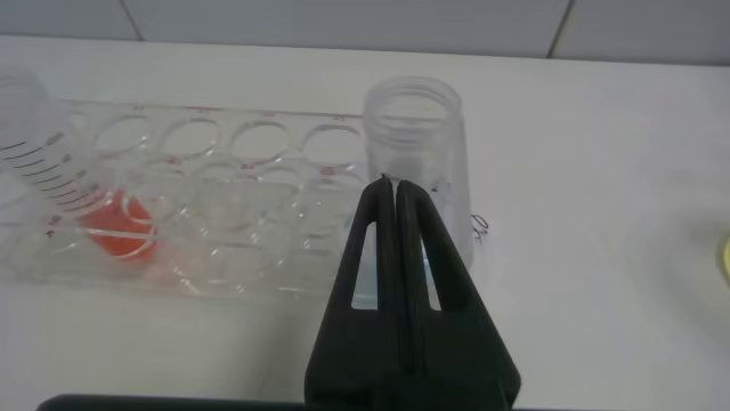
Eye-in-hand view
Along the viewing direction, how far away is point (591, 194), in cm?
24.5
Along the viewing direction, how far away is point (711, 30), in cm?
30.3
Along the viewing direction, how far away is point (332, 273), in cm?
21.1
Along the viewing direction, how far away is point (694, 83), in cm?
30.9
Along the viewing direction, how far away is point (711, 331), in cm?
19.1
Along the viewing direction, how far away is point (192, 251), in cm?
21.9
